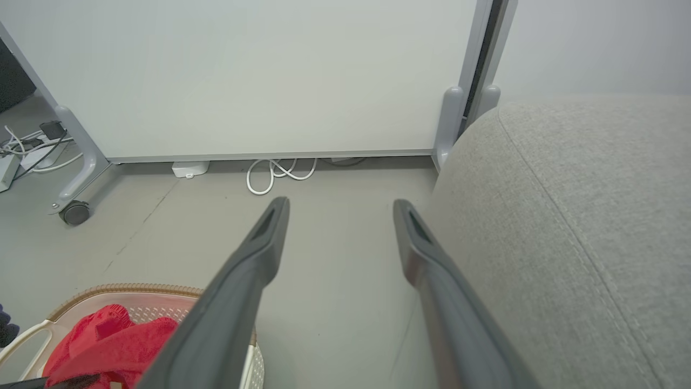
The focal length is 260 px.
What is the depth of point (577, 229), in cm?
16.9
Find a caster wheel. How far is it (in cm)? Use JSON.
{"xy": [75, 214], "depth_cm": 64.6}
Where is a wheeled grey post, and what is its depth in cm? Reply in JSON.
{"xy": [97, 162], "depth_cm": 71.6}
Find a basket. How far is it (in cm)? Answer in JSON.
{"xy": [152, 301], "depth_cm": 36.1}
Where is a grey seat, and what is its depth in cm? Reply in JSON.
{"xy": [557, 214], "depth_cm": 18.3}
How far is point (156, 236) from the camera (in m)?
0.62
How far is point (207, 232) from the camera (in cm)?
62.2
